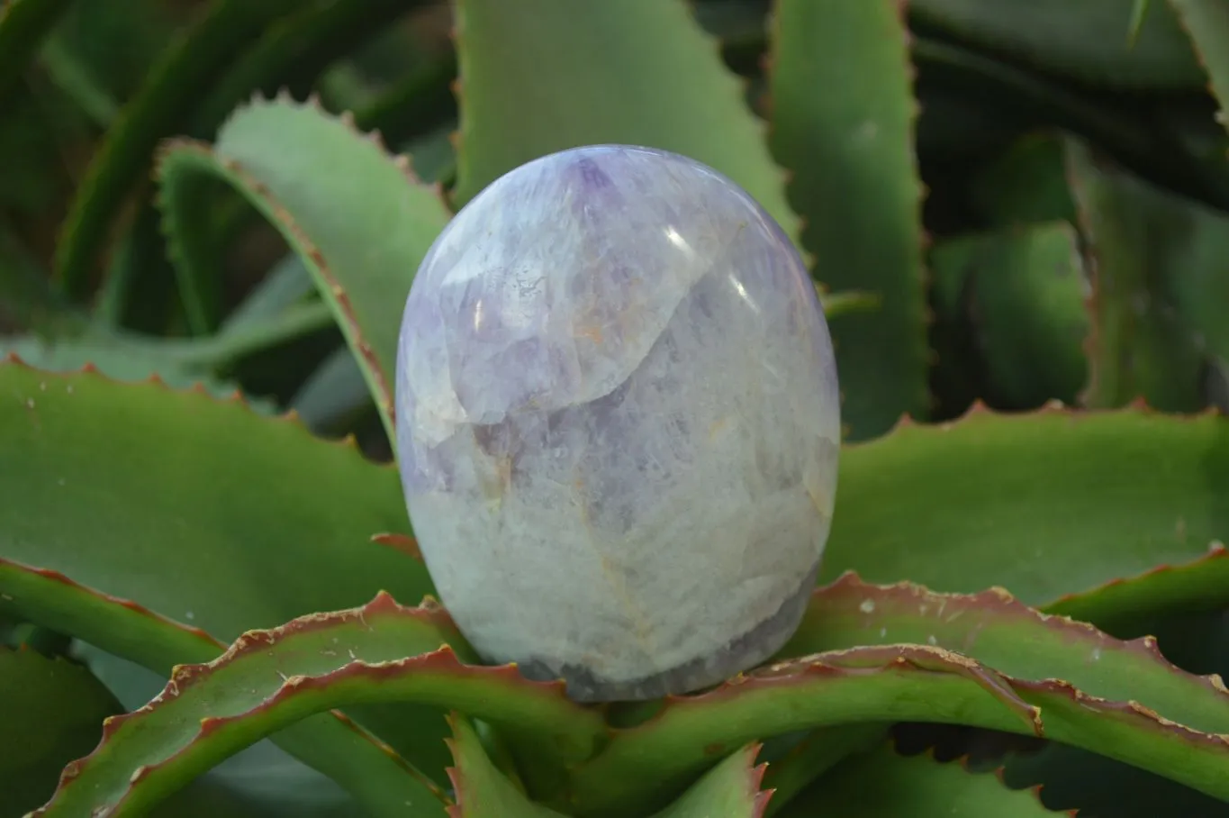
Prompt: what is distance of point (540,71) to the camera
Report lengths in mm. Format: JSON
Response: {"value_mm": 500}

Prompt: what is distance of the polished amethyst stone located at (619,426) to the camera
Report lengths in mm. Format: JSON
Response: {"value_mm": 352}

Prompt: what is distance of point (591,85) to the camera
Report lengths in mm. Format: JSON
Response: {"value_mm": 503}

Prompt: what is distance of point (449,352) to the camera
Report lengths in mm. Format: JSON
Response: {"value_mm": 360}

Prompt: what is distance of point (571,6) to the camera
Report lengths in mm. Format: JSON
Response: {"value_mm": 507}

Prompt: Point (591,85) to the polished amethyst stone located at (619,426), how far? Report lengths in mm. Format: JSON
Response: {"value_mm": 180}

